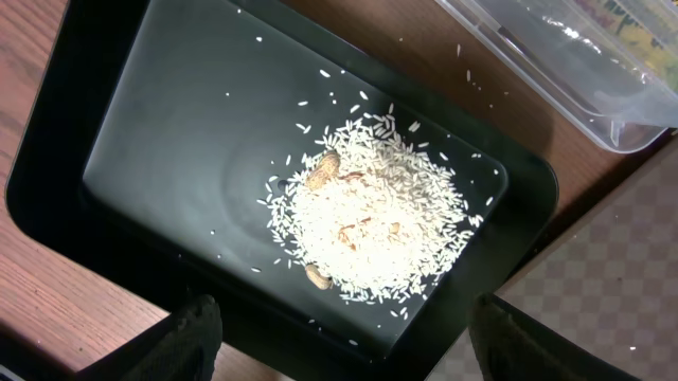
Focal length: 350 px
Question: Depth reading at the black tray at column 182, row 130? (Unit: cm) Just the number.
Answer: 22.3

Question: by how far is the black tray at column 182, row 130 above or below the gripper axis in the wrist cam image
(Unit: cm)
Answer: up by 1.0

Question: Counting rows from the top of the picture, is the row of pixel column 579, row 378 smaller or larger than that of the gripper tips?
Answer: larger

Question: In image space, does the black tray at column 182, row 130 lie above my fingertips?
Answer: yes

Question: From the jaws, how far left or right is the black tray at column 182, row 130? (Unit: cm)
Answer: left by 10.3

